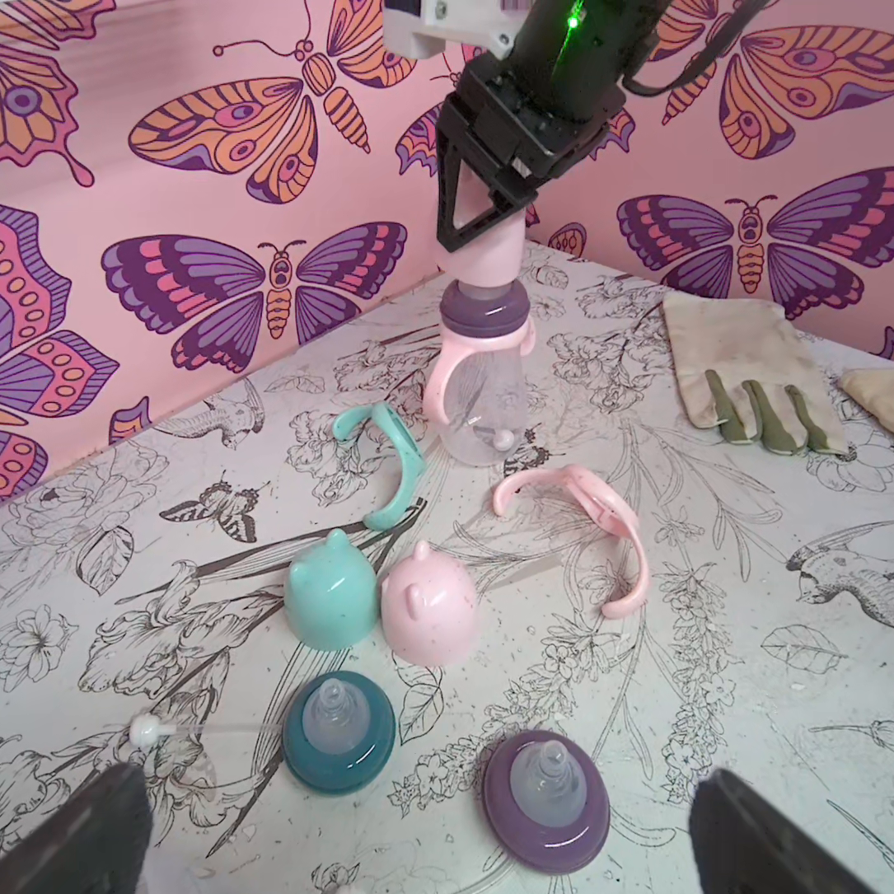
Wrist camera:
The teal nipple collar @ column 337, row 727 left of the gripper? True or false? true
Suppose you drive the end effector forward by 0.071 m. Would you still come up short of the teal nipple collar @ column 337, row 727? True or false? true
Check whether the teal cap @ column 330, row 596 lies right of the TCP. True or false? false
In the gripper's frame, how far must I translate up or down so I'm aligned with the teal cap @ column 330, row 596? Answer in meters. 0.136 m down
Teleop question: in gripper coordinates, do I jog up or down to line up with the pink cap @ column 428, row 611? down
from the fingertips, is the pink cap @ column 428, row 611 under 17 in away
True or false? true
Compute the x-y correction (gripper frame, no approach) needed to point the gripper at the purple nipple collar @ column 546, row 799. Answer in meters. 0.064 m to the right, then 0.175 m down
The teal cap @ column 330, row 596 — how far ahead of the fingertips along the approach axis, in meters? 0.230 m
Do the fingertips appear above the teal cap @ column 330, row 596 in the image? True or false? false
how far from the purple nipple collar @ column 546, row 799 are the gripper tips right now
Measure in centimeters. 22.4 cm
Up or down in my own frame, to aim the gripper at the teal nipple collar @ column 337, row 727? down
